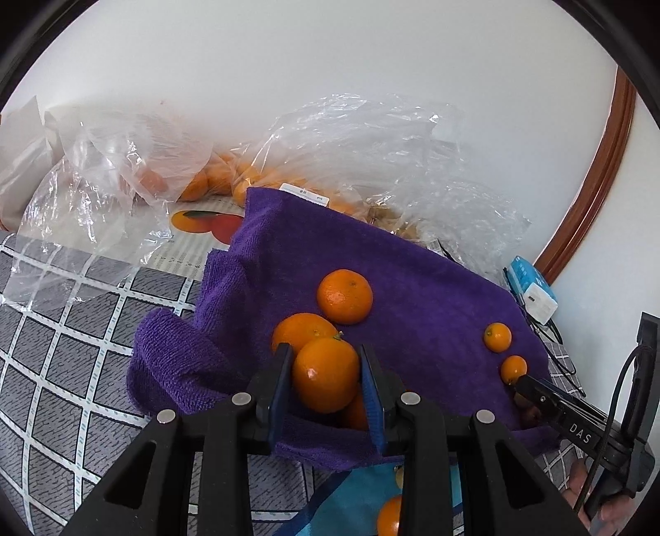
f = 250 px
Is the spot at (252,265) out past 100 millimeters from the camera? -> yes
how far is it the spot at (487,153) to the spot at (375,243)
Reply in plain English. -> About 303 millimeters, straight-line.
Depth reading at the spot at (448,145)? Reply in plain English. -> 312 millimeters or so.
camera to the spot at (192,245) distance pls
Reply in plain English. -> Approximately 194 millimeters.
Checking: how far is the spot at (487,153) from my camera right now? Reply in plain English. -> About 328 millimeters from the camera.
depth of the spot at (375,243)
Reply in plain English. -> 251 millimeters, roughly.
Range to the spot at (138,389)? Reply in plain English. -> It's about 88 millimeters away.
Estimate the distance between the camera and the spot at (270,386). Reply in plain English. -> Approximately 85 millimeters.
